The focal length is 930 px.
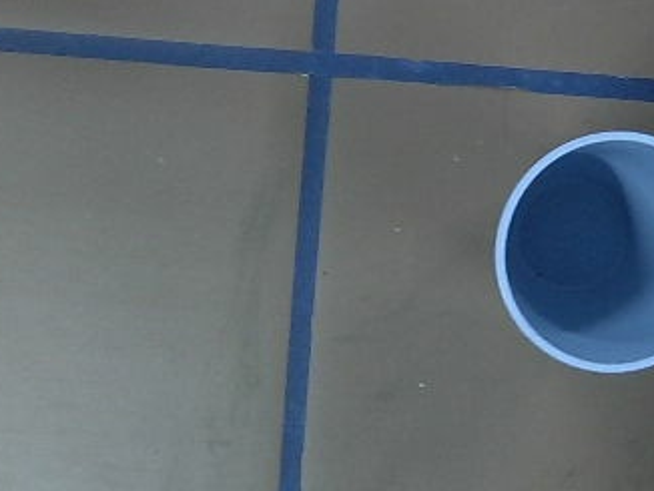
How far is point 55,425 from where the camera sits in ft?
1.42

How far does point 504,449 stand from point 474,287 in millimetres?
75

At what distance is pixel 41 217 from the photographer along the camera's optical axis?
1.395 ft

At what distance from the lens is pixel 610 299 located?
0.38 m

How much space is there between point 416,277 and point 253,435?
102 millimetres

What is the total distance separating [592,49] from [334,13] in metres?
0.11

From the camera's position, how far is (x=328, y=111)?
1.329ft

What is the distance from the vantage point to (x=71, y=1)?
416mm

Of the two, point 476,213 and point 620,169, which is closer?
point 620,169

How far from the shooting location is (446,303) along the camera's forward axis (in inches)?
15.96

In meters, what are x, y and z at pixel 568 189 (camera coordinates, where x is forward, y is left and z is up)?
(0.393, -0.104, 0.025)

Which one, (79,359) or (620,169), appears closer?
(620,169)

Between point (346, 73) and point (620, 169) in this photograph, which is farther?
point (346, 73)

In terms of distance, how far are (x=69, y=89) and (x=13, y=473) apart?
173mm

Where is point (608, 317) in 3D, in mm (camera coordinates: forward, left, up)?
(359, -112, -29)

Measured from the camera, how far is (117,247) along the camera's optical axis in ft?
1.39

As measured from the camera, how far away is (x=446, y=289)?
405mm

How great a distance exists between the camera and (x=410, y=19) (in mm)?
398

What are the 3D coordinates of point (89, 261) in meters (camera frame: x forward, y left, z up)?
(0.424, 0.102, -0.007)

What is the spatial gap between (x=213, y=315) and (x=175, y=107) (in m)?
0.09

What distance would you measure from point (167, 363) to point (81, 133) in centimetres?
10.7

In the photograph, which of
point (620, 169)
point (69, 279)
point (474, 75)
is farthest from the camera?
point (69, 279)

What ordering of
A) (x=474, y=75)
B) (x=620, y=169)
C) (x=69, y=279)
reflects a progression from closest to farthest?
(x=620, y=169) < (x=474, y=75) < (x=69, y=279)
